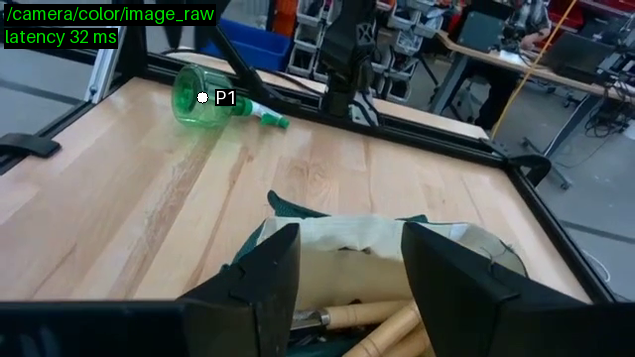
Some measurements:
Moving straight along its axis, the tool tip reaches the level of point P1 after 35.5 cm.
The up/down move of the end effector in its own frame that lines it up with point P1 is 0.9 cm up.
